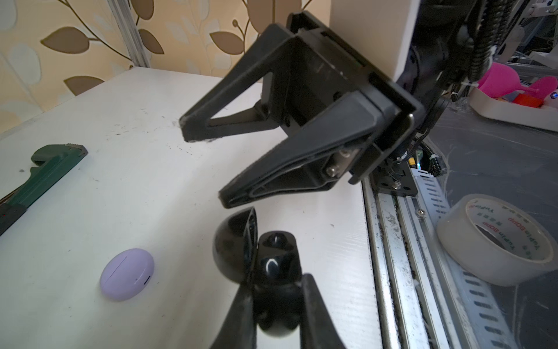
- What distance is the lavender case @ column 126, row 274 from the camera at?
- 20.8 centimetres
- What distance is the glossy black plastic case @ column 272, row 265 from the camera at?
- 8.2 centimetres
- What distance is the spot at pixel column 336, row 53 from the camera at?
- 10.7 centimetres
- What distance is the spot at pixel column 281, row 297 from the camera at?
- 7.1 centimetres
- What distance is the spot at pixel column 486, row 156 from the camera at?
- 39.6 centimetres
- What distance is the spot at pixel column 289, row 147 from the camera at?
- 8.8 centimetres
